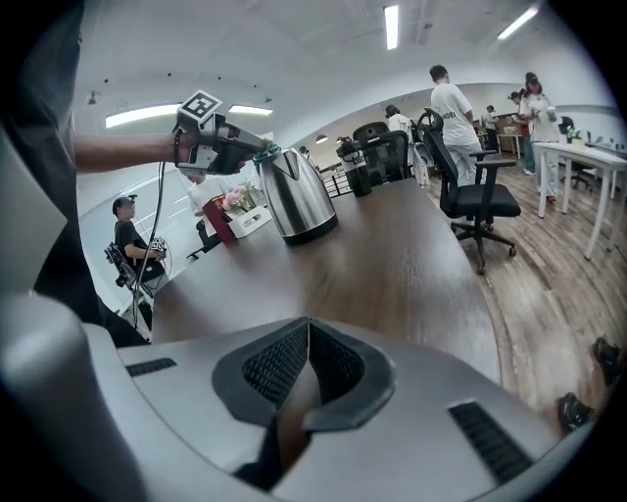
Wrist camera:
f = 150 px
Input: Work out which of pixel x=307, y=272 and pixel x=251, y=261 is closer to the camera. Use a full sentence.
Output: When pixel x=307, y=272 and pixel x=251, y=261 are compared by distance to the camera, the closer is pixel x=307, y=272.
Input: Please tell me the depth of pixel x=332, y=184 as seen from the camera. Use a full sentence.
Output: The distance between the camera and pixel x=332, y=184 comes out to 440.9 centimetres.
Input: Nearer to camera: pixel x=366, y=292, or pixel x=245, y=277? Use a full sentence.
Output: Of the two, pixel x=366, y=292 and pixel x=245, y=277, the one nearest the camera is pixel x=366, y=292.
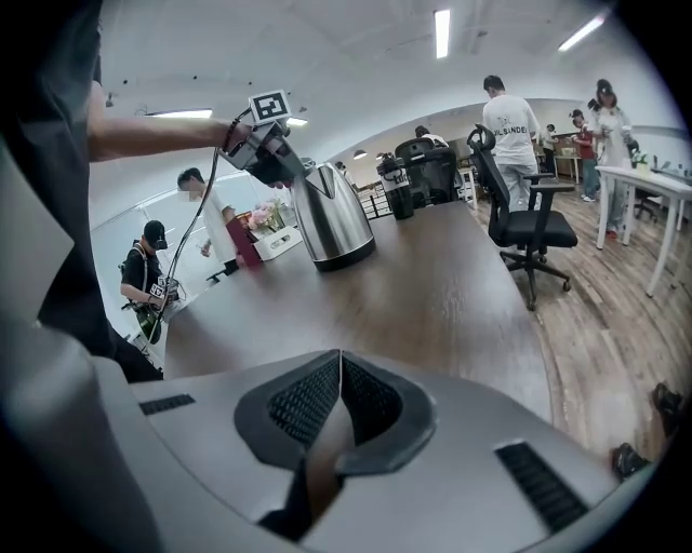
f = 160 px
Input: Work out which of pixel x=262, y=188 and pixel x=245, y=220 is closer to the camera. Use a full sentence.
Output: When pixel x=262, y=188 and pixel x=245, y=220 are compared by distance to the camera, the closer is pixel x=245, y=220.
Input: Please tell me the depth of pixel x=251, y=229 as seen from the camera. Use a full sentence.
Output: The distance between the camera and pixel x=251, y=229 comes out to 77.1 centimetres.
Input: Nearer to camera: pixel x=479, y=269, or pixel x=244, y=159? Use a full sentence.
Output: Of the two, pixel x=479, y=269 and pixel x=244, y=159, the one nearest the camera is pixel x=479, y=269.
